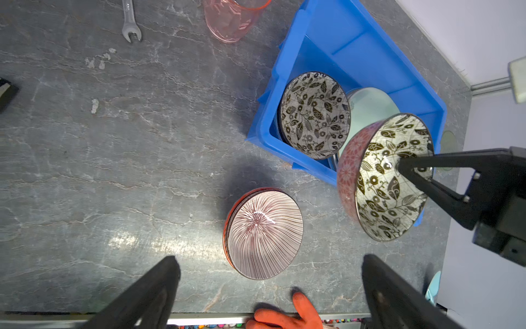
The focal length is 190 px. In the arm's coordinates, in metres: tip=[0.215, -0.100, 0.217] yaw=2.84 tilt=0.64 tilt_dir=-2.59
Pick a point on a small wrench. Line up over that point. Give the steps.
Small wrench: at (130, 28)
Where the gripper would land: (203, 198)
Gap right in the picture ≈ -0.090 m
Gap up in the picture ≈ 0.212 m
Picture right, in the arm's axes = (cos(yaw), sin(yaw)) = (cos(2.84), sin(2.84)) = (-0.955, 0.297)
Picture up, in the arm's axes = (-sin(yaw), cos(yaw)) = (-0.297, -0.955)
Move = gap right * picture right + gap up * picture up = -0.090 * (-0.955, 0.297) + 0.212 * (-0.297, -0.955) = (0.023, -0.229) m
New position = tip + move = (0.215, -0.100) + (0.023, -0.229) = (0.238, -0.329) m
Length of the move = sqrt(0.023^2 + (-0.229)^2) = 0.230 m
Lined up already (within 0.02 m)? 0.230 >= 0.02, so no
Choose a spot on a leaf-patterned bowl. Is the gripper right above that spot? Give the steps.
Leaf-patterned bowl: at (382, 200)
Where the gripper would land: (203, 198)
Gap right in the picture ≈ 0.187 m
Gap up in the picture ≈ 0.006 m
Picture right, in the arm's axes = (cos(yaw), sin(yaw)) = (cos(2.84), sin(2.84)) = (-0.955, 0.297)
Picture up, in the arm's axes = (-sin(yaw), cos(yaw)) = (-0.297, -0.955)
Move = gap right * picture right + gap up * picture up = 0.187 * (-0.955, 0.297) + 0.006 * (-0.297, -0.955) = (-0.180, 0.050) m
New position = tip + move = (0.215, -0.100) + (-0.180, 0.050) = (0.035, -0.050) m
Length of the move = sqrt((-0.180)^2 + 0.050^2) = 0.187 m
Lined up (within 0.02 m)? 0.187 >= 0.02, so no
